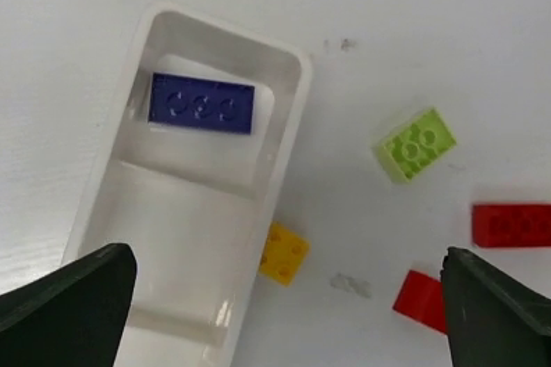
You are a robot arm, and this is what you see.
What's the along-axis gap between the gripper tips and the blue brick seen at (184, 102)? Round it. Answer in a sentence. The axial distance from the jaws to the blue brick seen at (184, 102) is 0.18 m.
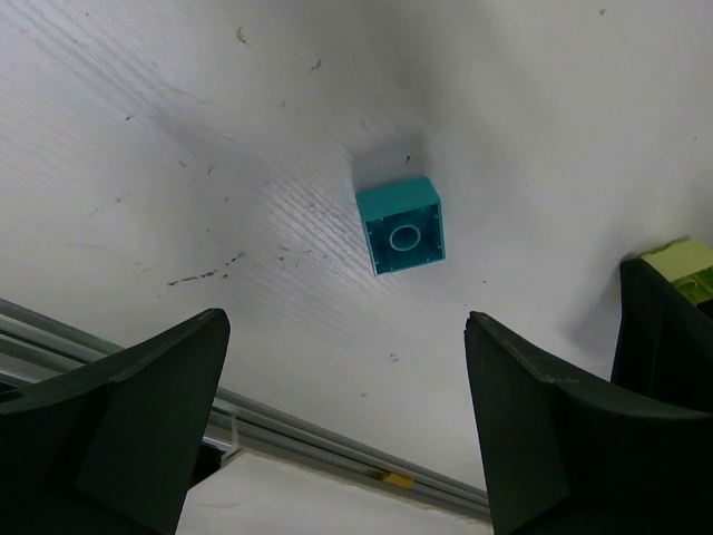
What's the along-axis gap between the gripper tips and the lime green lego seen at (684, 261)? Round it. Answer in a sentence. The axial distance from the jaws to the lime green lego seen at (684, 261) is 0.07 m.
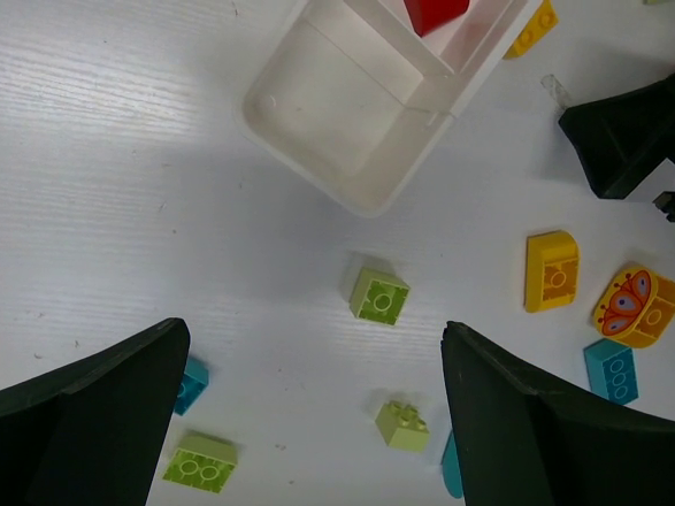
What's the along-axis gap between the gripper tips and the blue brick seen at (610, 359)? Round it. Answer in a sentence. The axial distance from the jaws to the blue brick seen at (610, 359) is 0.11 m.
